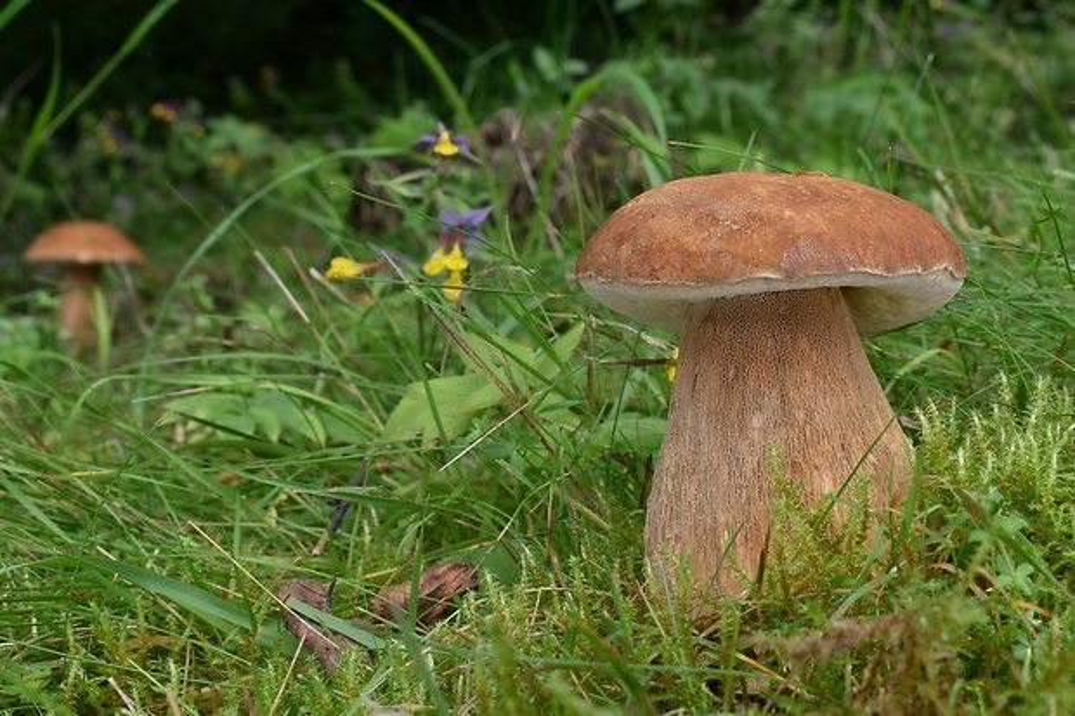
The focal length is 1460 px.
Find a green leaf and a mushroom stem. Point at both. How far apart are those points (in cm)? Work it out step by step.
Green leaf: pixel (188, 598), depth: about 45.4 cm
Mushroom stem: pixel (756, 413), depth: about 46.5 cm
Gap across the image: about 18.7 cm
Depth gap = 46.5 - 45.4 = 1.1 cm
Total distance = sqrt(gap across the image^2 + depth gap^2) = sqrt(18.7^2 + 1.1^2) = 18.7 cm
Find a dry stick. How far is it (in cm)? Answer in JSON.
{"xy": [527, 420], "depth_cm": 50.0}
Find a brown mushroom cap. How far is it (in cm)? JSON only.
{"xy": [772, 248], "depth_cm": 40.9}
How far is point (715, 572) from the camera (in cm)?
44.6
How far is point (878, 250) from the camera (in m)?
0.413
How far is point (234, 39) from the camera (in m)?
1.658
